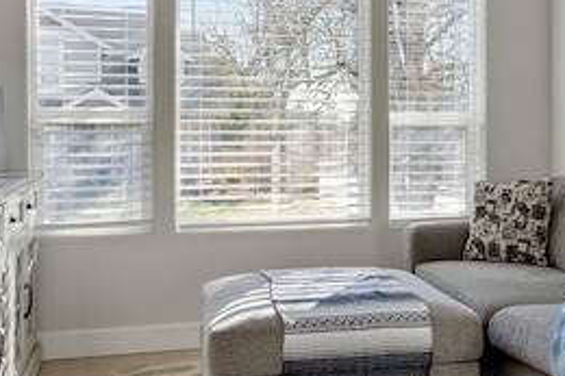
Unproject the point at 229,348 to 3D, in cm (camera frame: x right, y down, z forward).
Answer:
(-17, 53, 279)

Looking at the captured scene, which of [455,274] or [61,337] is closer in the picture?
[455,274]

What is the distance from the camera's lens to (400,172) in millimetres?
4535

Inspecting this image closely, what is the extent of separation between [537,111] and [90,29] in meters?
2.50

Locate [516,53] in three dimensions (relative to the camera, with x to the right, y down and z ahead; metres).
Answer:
(1.36, -0.79, 4.58)

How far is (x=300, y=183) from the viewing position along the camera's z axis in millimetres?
4439

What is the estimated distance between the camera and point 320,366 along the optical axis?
280 centimetres

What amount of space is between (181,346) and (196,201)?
74 cm

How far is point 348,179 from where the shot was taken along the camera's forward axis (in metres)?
4.48

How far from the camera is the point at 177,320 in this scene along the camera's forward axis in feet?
14.2

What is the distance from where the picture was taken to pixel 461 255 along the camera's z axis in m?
3.99

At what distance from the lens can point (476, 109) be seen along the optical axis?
15.1 ft

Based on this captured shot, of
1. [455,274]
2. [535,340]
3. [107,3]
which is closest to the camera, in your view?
[535,340]

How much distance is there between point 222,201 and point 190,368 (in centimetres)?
88

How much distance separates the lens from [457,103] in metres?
4.59

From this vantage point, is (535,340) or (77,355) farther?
(77,355)

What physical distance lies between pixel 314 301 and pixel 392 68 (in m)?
1.92

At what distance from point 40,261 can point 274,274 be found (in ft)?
4.48

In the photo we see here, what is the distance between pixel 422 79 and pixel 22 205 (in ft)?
7.29

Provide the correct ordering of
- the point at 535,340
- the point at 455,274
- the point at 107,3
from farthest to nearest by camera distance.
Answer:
1. the point at 107,3
2. the point at 455,274
3. the point at 535,340

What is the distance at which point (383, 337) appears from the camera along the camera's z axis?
9.29 ft

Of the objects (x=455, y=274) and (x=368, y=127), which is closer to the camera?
(x=455, y=274)

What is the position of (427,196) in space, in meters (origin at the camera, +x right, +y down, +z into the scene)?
(0.83, 0.05, 4.58)
